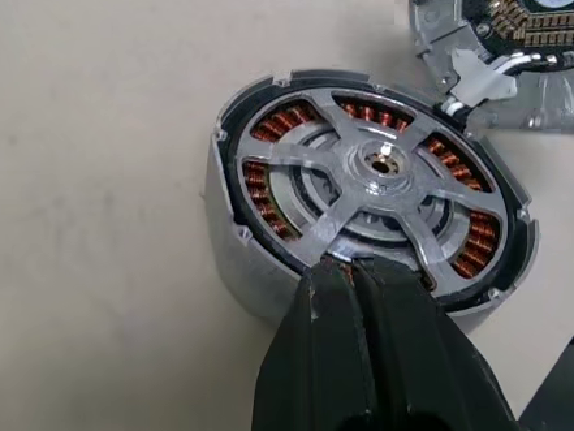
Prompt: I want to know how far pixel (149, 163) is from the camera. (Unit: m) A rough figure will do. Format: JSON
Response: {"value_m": 0.15}

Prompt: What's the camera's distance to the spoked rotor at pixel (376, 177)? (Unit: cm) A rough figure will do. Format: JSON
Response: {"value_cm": 13}

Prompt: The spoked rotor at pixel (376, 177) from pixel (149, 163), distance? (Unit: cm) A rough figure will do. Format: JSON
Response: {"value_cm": 7}

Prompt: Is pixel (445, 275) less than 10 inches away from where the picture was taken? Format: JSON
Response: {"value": true}

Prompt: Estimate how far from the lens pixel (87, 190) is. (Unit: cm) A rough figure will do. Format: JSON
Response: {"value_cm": 14}

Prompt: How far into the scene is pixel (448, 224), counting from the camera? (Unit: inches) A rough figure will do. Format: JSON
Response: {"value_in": 5}

